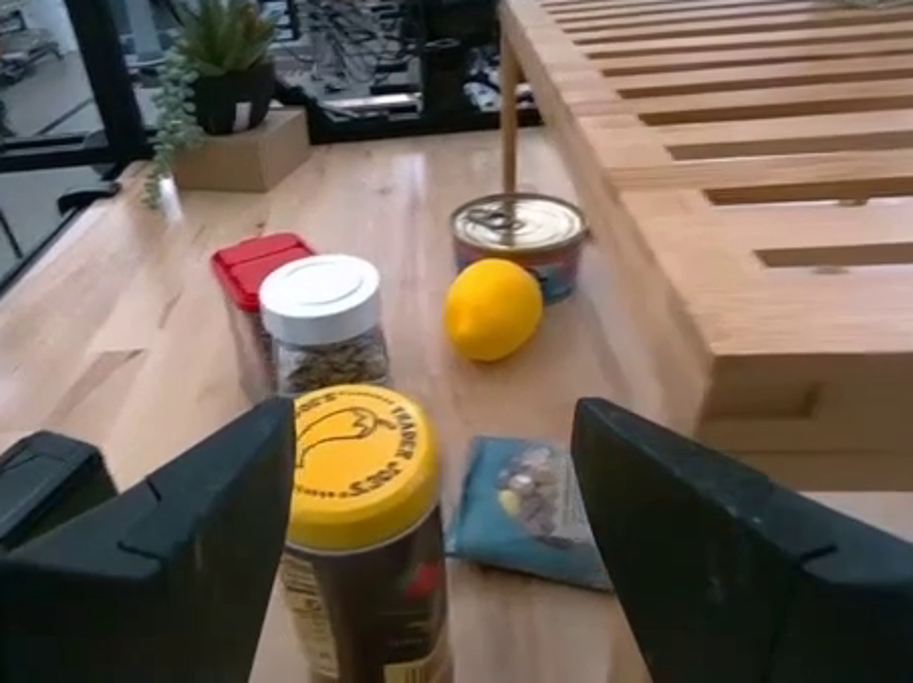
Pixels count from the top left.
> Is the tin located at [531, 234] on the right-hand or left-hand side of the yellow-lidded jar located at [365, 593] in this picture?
right
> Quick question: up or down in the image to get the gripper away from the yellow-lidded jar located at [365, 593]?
up
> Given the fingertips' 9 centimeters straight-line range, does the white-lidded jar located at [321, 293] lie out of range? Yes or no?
yes
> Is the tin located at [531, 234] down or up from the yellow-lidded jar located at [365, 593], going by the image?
up
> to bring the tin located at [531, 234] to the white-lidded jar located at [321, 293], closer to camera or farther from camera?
closer
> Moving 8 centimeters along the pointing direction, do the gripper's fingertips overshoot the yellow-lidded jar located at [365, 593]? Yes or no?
yes
